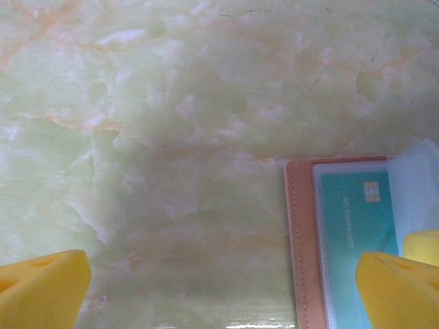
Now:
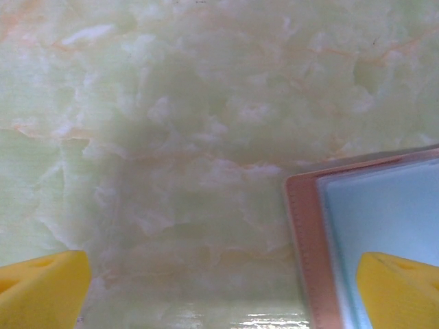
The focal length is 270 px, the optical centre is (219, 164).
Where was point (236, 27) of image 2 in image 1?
[255, 38]
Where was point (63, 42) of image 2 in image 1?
[97, 42]
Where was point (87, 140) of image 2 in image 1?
[117, 131]
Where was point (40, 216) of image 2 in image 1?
[70, 200]
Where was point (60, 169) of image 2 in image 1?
[91, 157]
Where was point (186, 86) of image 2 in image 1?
[210, 87]
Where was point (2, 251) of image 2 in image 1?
[31, 233]
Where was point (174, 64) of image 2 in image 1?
[200, 67]
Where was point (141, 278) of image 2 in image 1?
[165, 260]
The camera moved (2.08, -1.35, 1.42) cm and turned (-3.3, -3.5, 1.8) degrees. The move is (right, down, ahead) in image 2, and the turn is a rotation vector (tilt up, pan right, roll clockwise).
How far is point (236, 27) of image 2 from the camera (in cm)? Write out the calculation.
In image 1: (255, 38)
Lens distortion: small
With the camera's turn undone = (255, 38) rotated by (3.3, 3.5, -1.8) degrees = (269, 16)
Disparity in x = 269 - 236 = 33 px
Pixels from centre = 269 - 219 = 50 px
Depth = (focal length * move right - pixels from centre * move ahead) / disparity = (270 * 2.08 - 50 * 1.42) / 33 = (561.6 - 71) / 33 = 490.6 / 33 = 14.9 cm
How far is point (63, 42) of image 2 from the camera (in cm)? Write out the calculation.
In image 1: (97, 42)
Lens distortion: small
With the camera's turn undone = (97, 42) rotated by (3.3, 3.5, -1.8) degrees = (109, 30)
Disparity in x = 109 - 63 = 46 px
Pixels from centre = 109 - 219 = -110 px
Depth = (focal length * move right - pixels from centre * move ahead) / disparity = (270 * 2.08 - (-110) * 1.42) / 46 = (561.6 - (-156.2)) / 46 = 717.8 / 46 = 15.6 cm
